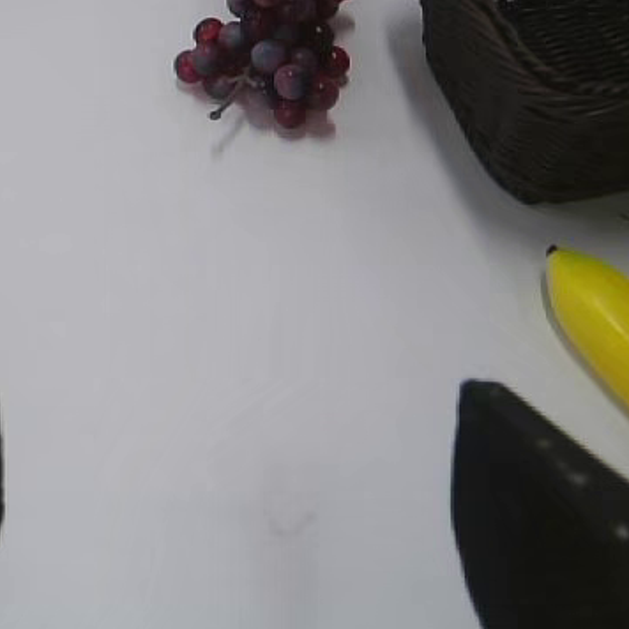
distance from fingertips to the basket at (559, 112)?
around 277 mm
